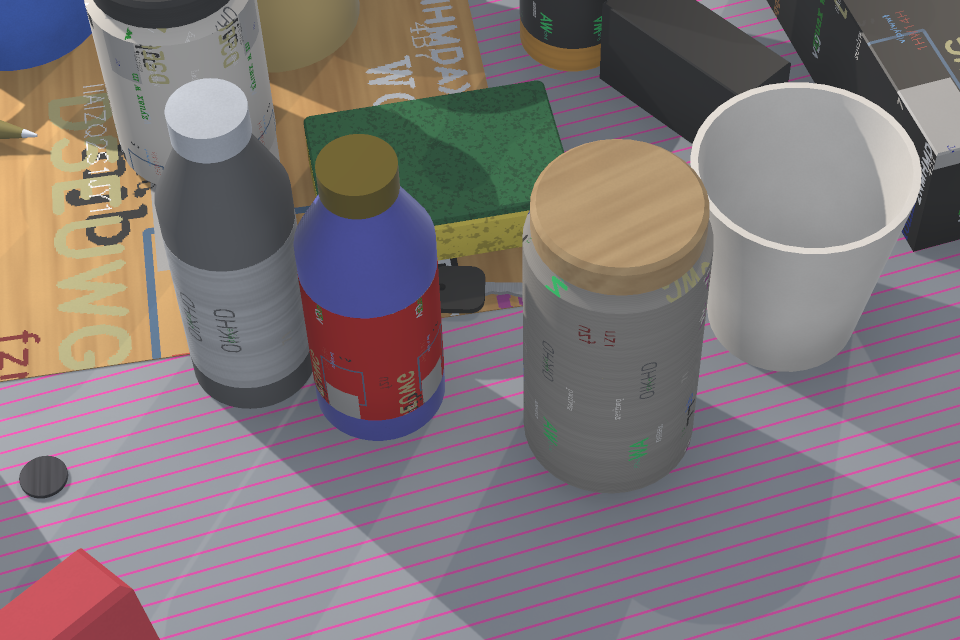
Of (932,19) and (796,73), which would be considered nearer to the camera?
(932,19)

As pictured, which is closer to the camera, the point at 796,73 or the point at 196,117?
the point at 196,117

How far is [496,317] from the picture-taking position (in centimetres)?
83.6

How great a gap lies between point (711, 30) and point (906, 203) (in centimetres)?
16.0

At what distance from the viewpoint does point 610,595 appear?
75.3 centimetres

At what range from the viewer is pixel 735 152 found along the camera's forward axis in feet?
2.62

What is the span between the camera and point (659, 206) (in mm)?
683

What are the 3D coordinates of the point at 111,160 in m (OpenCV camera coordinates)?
(-0.169, -0.073, 0.894)

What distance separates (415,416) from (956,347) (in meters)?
0.23

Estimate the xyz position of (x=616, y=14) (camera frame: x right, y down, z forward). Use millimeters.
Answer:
(61, -138, 877)

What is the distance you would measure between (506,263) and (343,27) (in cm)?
15.8

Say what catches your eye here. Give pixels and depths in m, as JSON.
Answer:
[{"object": "cup", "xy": [803, 197], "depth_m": 0.823}, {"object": "block", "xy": [681, 60], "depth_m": 0.860}]

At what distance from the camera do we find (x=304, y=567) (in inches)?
30.06

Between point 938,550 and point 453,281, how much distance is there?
23.3 cm

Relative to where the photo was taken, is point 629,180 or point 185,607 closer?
point 629,180

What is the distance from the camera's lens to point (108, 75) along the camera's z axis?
32.90 inches

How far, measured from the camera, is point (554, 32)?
0.91m

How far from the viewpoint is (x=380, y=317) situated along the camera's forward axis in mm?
733
